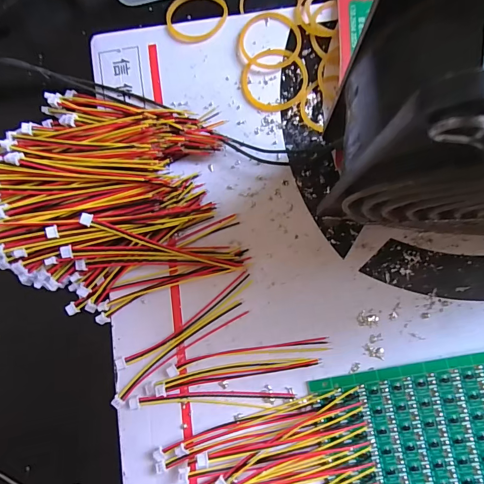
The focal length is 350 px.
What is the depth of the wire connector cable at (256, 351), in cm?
15.8
